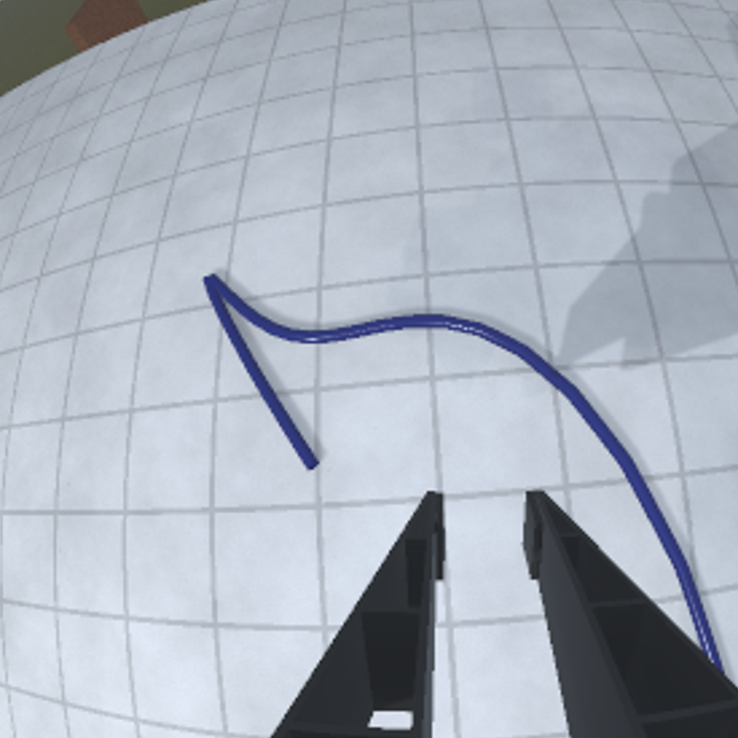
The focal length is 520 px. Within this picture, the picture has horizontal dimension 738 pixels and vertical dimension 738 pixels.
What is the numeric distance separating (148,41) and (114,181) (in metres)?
0.207

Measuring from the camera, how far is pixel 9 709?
0.225 metres

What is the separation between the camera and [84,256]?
325 millimetres

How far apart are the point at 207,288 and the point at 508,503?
0.192 meters

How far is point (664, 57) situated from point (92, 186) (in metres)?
0.434

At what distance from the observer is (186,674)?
8.42 inches

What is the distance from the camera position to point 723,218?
0.781 ft

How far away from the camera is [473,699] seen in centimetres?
18.5

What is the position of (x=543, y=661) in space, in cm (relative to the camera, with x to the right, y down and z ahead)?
(7.0, 12.2, 18.5)

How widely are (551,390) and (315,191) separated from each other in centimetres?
17.6

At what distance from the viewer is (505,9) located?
33.7cm

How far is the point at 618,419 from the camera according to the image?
214mm

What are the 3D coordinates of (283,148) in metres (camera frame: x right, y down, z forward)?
(-0.058, -0.142, 0.316)

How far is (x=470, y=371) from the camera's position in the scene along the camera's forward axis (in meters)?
0.237

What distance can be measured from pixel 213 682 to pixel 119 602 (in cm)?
6.7

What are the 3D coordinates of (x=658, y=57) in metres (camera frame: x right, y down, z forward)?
(0.199, -0.236, 0.293)

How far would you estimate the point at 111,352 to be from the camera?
0.288 meters
